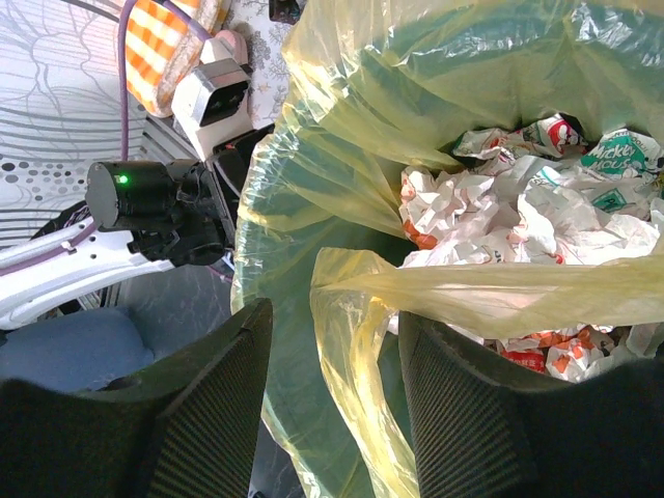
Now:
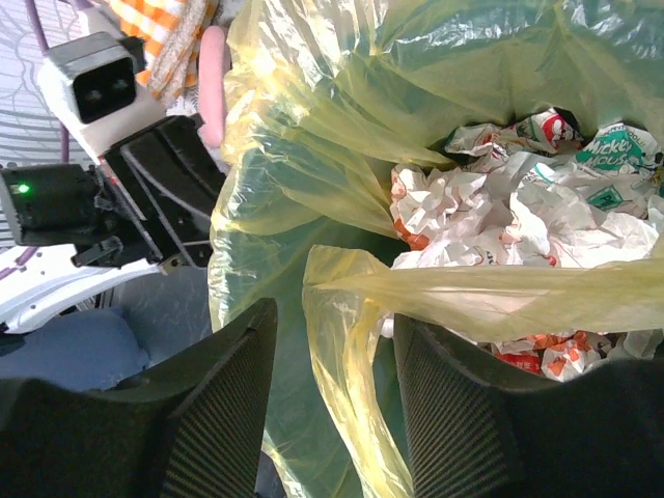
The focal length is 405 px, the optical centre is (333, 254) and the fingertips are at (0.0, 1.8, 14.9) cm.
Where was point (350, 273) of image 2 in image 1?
[356, 273]
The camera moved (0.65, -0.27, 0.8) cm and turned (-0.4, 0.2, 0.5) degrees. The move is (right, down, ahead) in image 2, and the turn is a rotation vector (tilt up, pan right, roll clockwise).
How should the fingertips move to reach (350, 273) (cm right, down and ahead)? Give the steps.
Match in image 1: (356, 273)
Lens distortion: small
Corrected for the turn = (356, 273) rotated by (0.4, -0.2, -0.5) degrees = (355, 270)
Parallax in x = 355 - 350 = 5 px, too small to triangulate
Estimated depth ≈ 14.5 cm
Right of the camera = (x - centre x) · depth / focal length = (350 - 333) · 14.5 / 405 = 0.6 cm
Down from the camera = (y - centre y) · depth / focal length = (273 - 254) · 14.5 / 405 = 0.7 cm
Offset = (right, down, depth) - fingertips = (0.6, 0.7, 14.5) - (0.0, 1.8, 14.9) = (0.6, -1.1, -0.4) cm
Between the fingers? maybe
